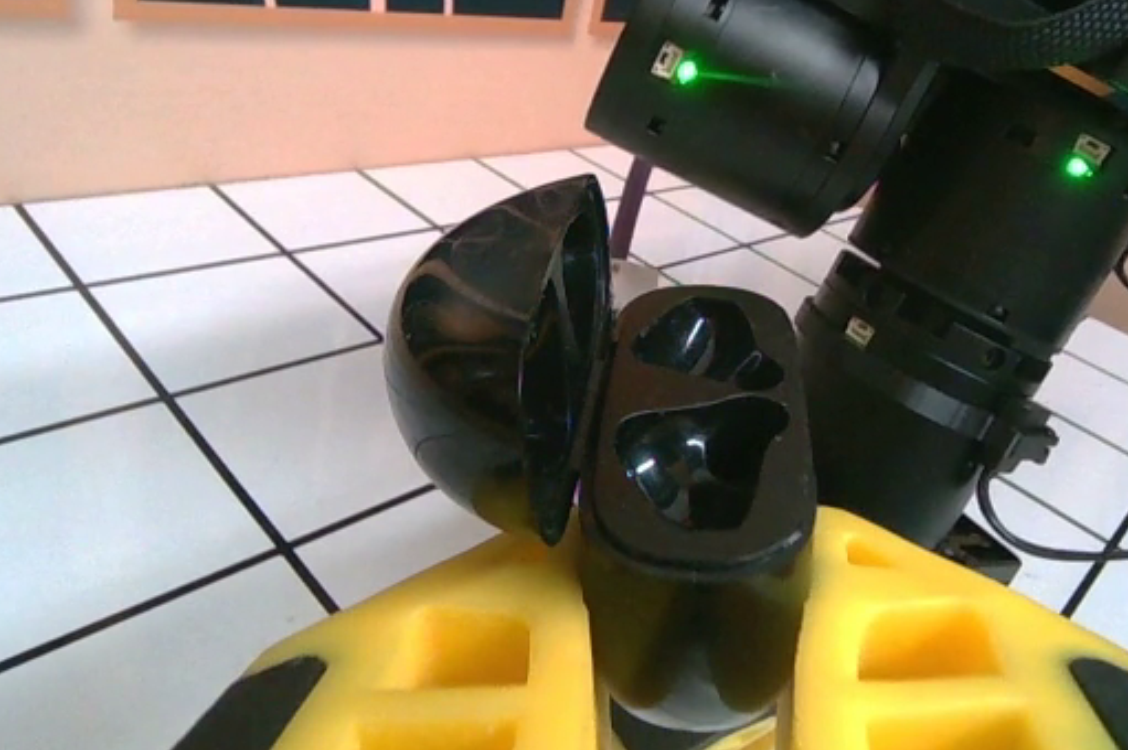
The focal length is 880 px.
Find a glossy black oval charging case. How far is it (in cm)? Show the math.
Location: (667, 418)
Opposite edges: (463, 223), (798, 622)
Span in the image = √((798 − 463)² + (622 − 223)²) = 521 px
True span ≈ 4.7 cm
Depth = focal length × true span / span in the image = 880 × 4.7 / 521 = 7.9 cm
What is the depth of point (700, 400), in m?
0.082
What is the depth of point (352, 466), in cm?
34.1
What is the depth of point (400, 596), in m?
0.071
